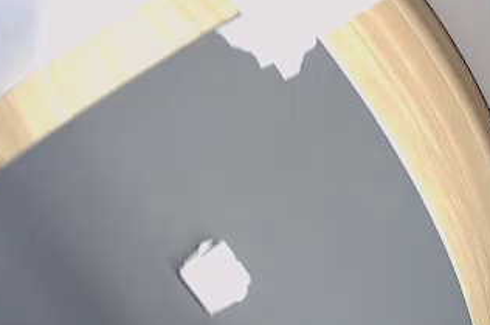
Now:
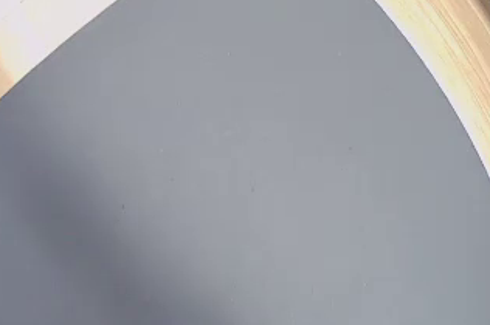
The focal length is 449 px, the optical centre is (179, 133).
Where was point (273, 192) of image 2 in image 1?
[249, 259]
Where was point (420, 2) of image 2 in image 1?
[403, 94]
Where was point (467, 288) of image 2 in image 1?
out of view
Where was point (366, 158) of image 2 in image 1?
[333, 235]
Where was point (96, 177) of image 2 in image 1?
[101, 232]
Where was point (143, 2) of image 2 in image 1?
[154, 83]
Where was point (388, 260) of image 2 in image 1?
[344, 320]
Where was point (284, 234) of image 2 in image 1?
[255, 293]
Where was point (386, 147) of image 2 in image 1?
[352, 226]
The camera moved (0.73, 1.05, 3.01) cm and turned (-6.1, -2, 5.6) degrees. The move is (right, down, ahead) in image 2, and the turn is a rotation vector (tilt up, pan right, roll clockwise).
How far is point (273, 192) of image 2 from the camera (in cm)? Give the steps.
Same point in image 1: (249, 259)
Lens distortion: too large to triangulate
Estimated depth ~ 17.3 cm
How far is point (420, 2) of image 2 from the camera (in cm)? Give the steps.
Same point in image 1: (403, 94)
Lens distortion: too large to triangulate
Estimated depth ~ 18.5 cm
